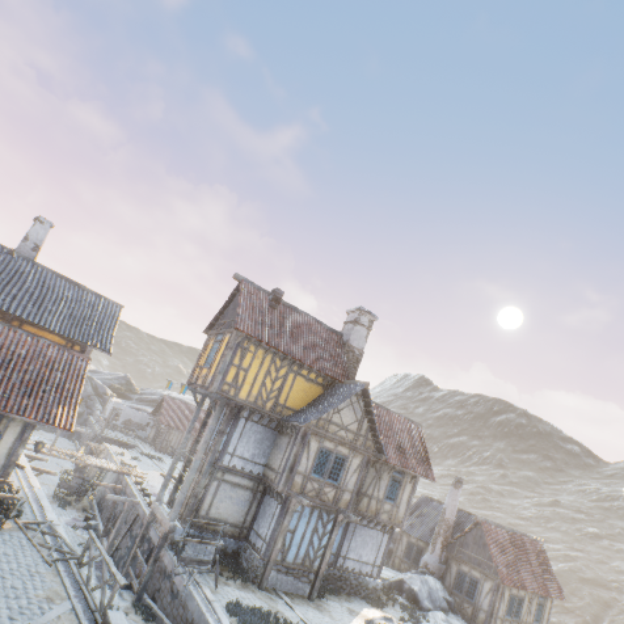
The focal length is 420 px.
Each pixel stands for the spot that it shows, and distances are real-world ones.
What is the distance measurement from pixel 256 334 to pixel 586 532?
79.4 metres

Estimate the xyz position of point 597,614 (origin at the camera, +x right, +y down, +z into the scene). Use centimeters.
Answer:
(3380, 3602, 4670)

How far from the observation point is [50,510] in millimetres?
16232

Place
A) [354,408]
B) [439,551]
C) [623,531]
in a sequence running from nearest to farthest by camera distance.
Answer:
[354,408]
[439,551]
[623,531]

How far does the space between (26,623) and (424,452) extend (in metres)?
20.0

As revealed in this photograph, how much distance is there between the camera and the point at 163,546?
17426 mm

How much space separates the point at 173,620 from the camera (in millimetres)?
14414

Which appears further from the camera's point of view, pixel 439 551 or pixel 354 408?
pixel 439 551

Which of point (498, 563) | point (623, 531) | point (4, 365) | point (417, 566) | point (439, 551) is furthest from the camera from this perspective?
point (623, 531)

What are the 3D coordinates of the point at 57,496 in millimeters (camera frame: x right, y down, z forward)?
(-17855, 13026, 28108)

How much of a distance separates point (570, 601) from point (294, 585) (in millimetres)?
50834

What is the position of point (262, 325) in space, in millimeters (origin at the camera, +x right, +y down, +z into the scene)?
(-2392, 803, 20331)

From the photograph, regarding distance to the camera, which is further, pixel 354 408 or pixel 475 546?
pixel 475 546

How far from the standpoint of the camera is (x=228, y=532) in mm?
18810

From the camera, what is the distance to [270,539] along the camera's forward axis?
17590 mm

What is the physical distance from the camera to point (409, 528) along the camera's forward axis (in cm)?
3084

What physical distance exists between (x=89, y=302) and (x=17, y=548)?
14270 millimetres

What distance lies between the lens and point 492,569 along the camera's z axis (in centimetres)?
2434

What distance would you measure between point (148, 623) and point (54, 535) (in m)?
4.89

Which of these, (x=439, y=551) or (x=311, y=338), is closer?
(x=311, y=338)

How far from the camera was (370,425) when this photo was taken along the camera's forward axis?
66.3ft

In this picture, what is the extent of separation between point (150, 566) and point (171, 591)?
318 centimetres

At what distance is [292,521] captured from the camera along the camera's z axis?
18.2 m
